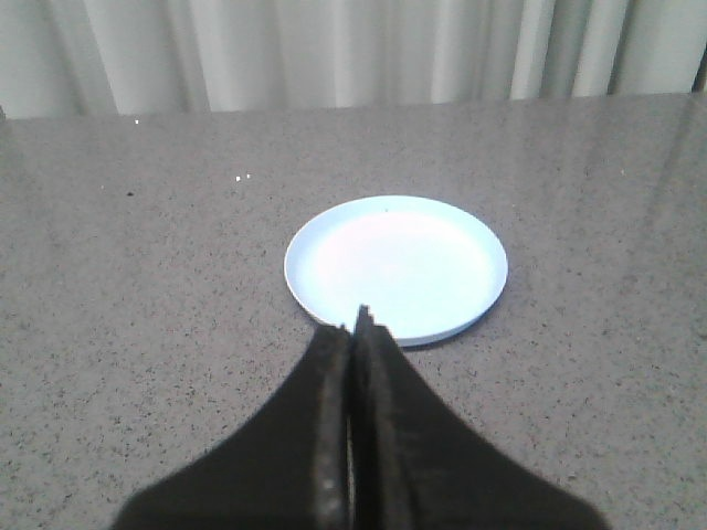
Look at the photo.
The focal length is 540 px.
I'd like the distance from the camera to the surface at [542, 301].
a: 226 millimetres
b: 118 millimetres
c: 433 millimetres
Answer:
c: 433 millimetres
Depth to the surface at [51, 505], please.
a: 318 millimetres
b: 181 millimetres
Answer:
a: 318 millimetres
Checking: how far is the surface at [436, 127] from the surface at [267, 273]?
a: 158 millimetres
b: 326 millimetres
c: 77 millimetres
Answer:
b: 326 millimetres
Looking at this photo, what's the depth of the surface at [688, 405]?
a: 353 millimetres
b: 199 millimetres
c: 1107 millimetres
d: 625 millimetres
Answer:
a: 353 millimetres
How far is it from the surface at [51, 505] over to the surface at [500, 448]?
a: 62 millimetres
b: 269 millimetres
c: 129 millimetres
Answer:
b: 269 millimetres
